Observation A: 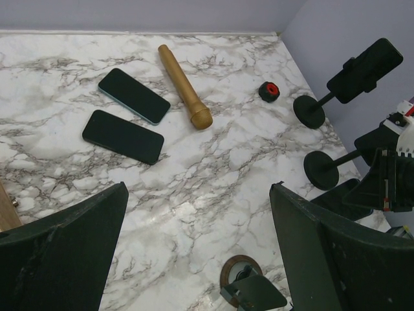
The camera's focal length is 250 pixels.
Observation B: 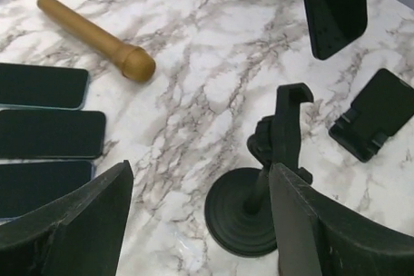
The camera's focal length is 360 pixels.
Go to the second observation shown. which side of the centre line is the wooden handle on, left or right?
left
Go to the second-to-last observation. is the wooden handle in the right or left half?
left
